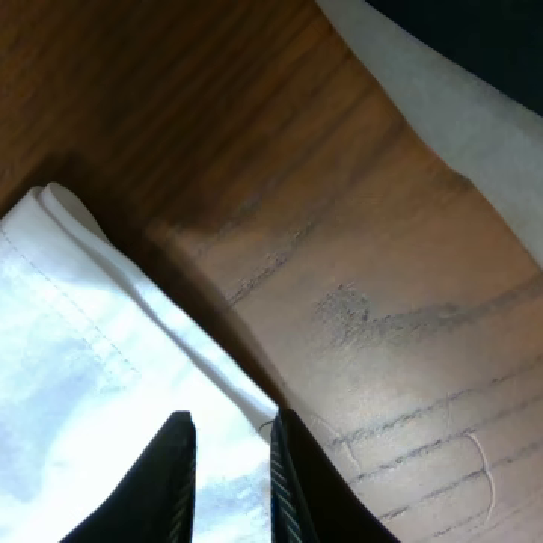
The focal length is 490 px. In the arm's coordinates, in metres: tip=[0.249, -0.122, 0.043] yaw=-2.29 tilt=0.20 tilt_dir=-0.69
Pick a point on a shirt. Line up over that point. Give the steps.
Shirt: pixel (14, 376)
Where the gripper would land: (235, 341)
Error right in the image ≈ -0.065 m
Error up in the image ≈ -0.008 m
Image right, in the arm's axes = (cos(yaw), sin(yaw)) = (cos(-2.29), sin(-2.29)) = (-0.659, -0.752)
Image up, in the arm's axes = (-sin(yaw), cos(yaw)) = (0.752, -0.659)
Move = error right × image right + error up × image up = -0.065 × (-0.659, -0.752) + (-0.008) × (0.752, -0.659) = (0.037, 0.054) m
Target = tip + move = (0.249, -0.122) + (0.037, 0.054) = (0.286, -0.068) m
Length of the move = √(0.037² + 0.054²) = 0.065 m
Lined up to begin with (within 0.02 m)? 0.065 ≥ 0.02, so no
